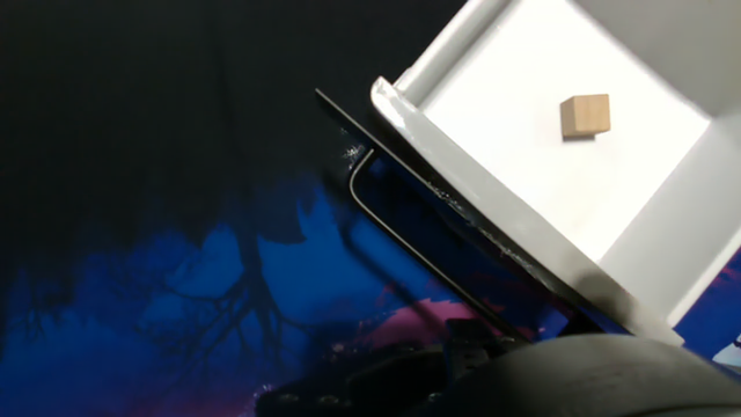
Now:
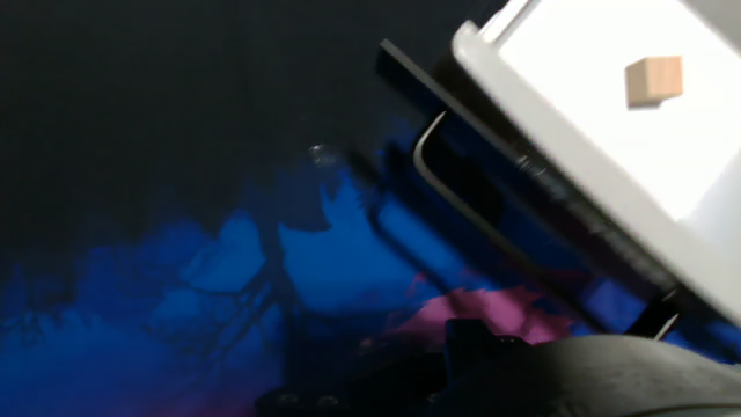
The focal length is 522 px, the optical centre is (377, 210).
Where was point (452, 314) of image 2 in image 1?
[419, 322]
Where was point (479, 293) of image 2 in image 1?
[445, 304]
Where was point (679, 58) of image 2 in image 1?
[605, 96]
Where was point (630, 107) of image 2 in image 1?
[564, 140]
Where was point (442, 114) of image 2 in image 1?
[372, 150]
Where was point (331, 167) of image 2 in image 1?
[306, 185]
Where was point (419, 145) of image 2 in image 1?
[353, 176]
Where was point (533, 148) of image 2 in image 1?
[443, 184]
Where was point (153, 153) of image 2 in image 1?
[145, 171]
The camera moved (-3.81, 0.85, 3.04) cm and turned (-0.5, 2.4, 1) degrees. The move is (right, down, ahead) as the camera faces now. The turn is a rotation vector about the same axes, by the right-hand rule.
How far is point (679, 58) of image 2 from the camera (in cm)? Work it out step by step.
Match in image 1: (605, 96)
Lens distortion: small
With the camera's turn undone = (605, 96) rotated by (0.5, -2.4, -1) degrees = (578, 89)
Disparity in x = 578 - 679 = -101 px
Pixels from centre = 578 - 377 = 201 px
Depth = (focal length * move right - pixels from centre * move ahead) / disparity = (522 * (-3.81) - 201 * 3.04) / (-101) = (-1988.82 - 611.04) / (-101) = -2599.86 / (-101) = 25.7 cm
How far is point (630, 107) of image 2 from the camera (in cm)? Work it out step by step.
Match in image 1: (564, 140)
Lens distortion: small
With the camera's turn undone = (564, 140) rotated by (0.5, -2.4, -1) degrees = (539, 133)
Disparity in x = 539 - 630 = -91 px
Pixels from centre = 539 - 377 = 162 px
Depth = (focal length * move right - pixels from centre * move ahead) / disparity = (522 * (-3.81) - 162 * 3.04) / (-91) = (-1988.82 - 492.48) / (-91) = -2481.3 / (-91) = 27.3 cm
